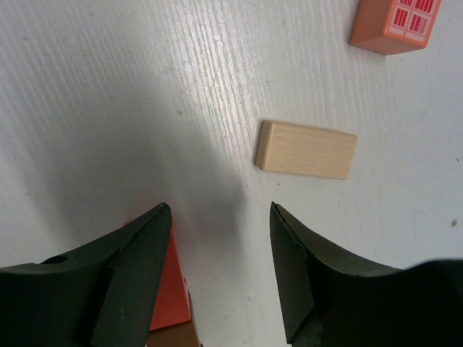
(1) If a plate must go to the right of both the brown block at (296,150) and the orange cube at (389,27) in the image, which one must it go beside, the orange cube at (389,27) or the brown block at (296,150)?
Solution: the orange cube
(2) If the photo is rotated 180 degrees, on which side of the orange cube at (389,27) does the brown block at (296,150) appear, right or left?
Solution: right
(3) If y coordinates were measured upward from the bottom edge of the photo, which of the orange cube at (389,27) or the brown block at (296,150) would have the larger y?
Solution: the orange cube
